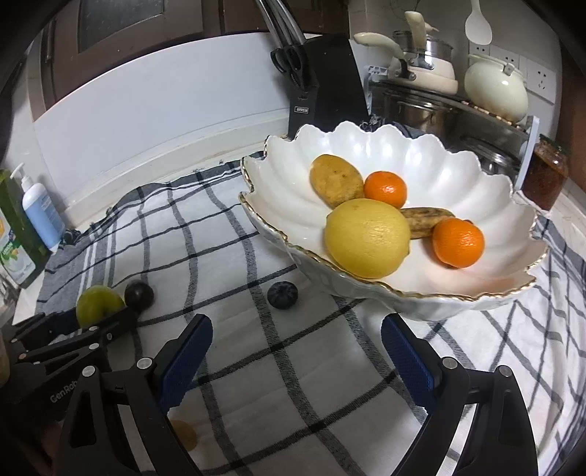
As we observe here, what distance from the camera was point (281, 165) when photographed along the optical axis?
0.226 metres

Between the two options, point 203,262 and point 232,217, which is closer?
point 203,262

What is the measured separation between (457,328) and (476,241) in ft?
0.226

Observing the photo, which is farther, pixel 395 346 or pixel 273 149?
pixel 273 149

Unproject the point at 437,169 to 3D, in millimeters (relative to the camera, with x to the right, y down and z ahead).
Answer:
(188, -110, 243)

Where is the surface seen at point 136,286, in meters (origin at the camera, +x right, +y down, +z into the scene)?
(-0.135, 0.029, 0.155)

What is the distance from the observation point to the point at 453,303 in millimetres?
74

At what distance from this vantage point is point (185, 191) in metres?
0.295

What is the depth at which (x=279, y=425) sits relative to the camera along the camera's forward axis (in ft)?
0.335

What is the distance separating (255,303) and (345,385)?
87mm

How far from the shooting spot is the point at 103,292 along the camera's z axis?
0.127 metres

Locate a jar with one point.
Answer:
(546, 171)

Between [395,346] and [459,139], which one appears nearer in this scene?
[395,346]

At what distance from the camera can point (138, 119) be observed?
0.277m

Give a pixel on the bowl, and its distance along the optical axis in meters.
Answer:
[422,161], 0.254 meters

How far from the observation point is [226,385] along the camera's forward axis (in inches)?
4.72

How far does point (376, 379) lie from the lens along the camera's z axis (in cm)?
11.8

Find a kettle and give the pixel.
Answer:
[494, 87]

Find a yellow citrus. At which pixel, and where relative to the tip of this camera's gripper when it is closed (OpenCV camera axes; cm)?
(366, 238), offset (4.1, -4.5, 0.3)

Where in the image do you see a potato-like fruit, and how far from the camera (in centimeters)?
(335, 179), 21.4 centimeters

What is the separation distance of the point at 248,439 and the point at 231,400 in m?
0.028

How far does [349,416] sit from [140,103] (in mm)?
495

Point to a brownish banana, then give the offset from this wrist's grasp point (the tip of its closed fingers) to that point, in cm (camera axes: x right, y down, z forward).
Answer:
(425, 217), offset (11.0, -6.6, 4.2)
